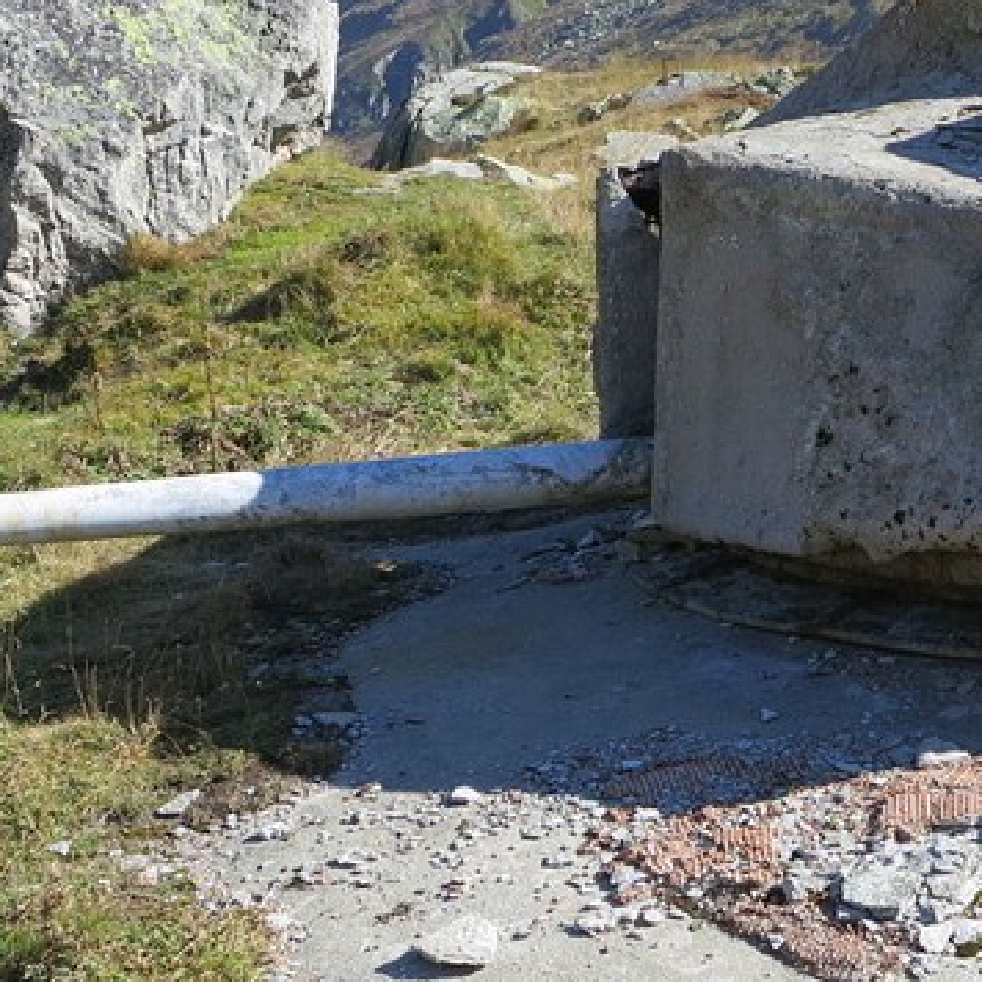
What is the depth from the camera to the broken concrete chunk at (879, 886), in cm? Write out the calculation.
Edge pixels: (836, 885), (923, 885)
Physical size parallel to the image plane ≈ 23.9 cm
Size in the image = 923 − 836 = 87 px
Focal length ≈ 1710 px
Depth = focal length × physical size / size in the image = 1710 × 23.9 / 87 = 469.8 cm
